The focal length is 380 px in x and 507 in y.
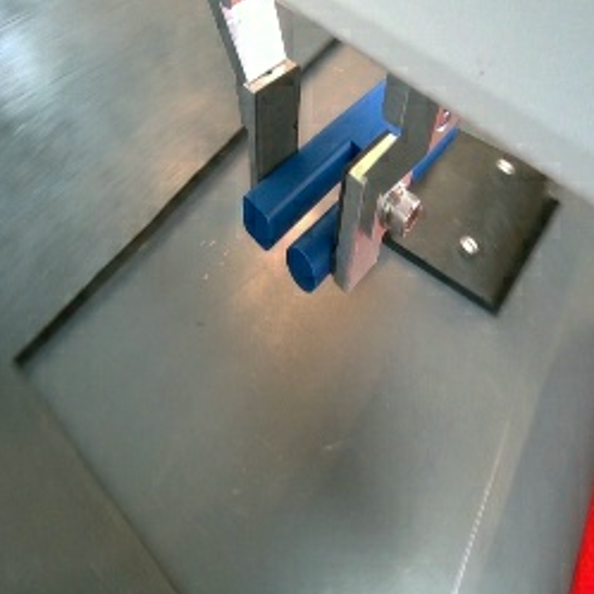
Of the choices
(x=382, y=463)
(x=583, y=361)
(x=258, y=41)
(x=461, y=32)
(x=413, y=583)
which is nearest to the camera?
(x=461, y=32)

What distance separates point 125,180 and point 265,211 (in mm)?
172

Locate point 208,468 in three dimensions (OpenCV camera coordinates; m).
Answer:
(-0.048, 0.070, 0.200)

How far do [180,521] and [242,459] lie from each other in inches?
1.52

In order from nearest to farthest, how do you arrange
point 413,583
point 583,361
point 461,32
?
point 461,32
point 413,583
point 583,361

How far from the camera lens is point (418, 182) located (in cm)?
29.0

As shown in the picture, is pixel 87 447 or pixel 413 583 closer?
pixel 413 583

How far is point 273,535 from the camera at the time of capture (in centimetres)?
18.5

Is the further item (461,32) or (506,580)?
(506,580)

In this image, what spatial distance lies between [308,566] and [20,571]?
0.394 feet

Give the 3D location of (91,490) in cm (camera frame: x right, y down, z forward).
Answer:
(-10.3, 7.3, 18.3)

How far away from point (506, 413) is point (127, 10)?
0.325m

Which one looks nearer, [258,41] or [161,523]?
[258,41]

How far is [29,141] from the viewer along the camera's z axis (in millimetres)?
229

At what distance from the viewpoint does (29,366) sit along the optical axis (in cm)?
22.7

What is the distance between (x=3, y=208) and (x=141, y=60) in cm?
12.3

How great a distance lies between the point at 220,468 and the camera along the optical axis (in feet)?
0.655

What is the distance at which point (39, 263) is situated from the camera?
0.749ft

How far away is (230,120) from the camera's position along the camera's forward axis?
0.311m

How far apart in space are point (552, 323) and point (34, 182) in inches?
13.22

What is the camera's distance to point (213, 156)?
300mm

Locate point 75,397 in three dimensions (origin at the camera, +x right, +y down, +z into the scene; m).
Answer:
(-0.133, 0.045, 0.218)

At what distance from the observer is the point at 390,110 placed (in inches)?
4.32
